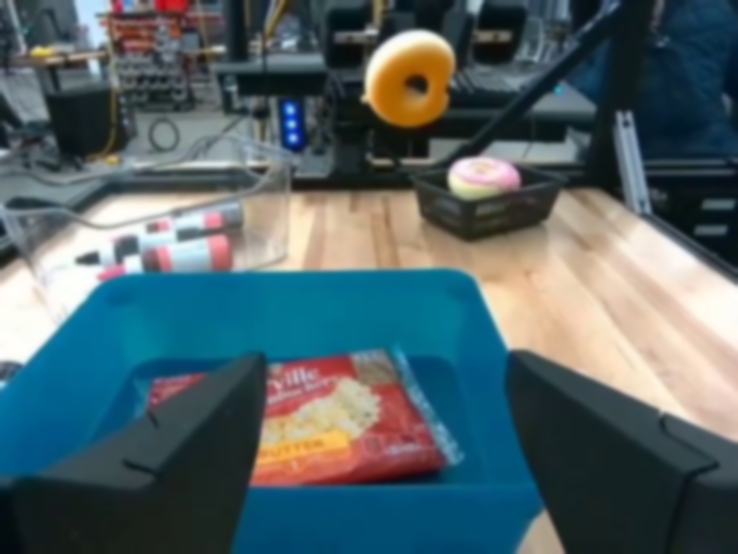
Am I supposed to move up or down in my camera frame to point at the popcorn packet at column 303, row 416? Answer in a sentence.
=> In the camera picture, the jaws need to travel toward the popcorn packet at column 303, row 416 by going down.
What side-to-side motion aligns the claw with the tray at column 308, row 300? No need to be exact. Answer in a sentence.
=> To be in line with the tray at column 308, row 300, the fingertips should slide 4 centimetres to the left.
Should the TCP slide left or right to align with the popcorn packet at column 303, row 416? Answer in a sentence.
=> Relative to the end effector, the popcorn packet at column 303, row 416 falls on the left.
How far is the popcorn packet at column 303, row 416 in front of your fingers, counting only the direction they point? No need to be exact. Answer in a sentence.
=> The popcorn packet at column 303, row 416 lies ahead of the gripper tips, along the gripper axis, by 15 centimetres.
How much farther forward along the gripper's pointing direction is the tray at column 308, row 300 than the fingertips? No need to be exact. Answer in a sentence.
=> The along-axis distance from the fingertips to the tray at column 308, row 300 works out to 23 centimetres.
